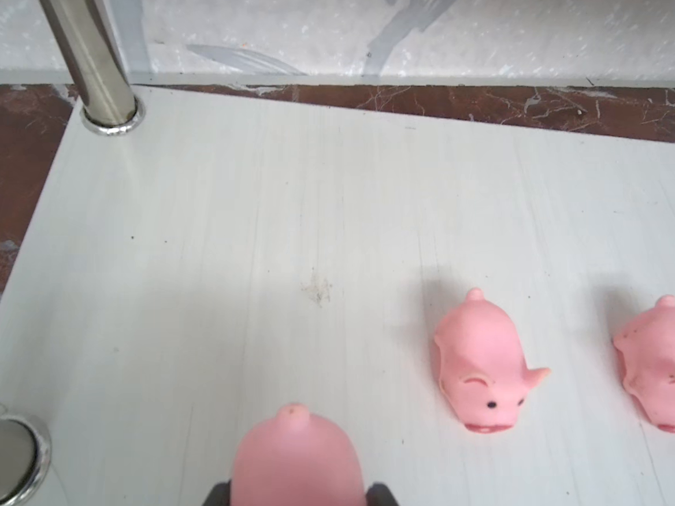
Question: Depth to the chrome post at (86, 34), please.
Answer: 164 mm.

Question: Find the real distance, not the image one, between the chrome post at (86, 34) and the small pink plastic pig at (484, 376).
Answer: It comes to 204 mm.

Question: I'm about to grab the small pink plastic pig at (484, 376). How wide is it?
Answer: I'd estimate 34 mm.

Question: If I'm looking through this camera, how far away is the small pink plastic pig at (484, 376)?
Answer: Maybe 140 mm.

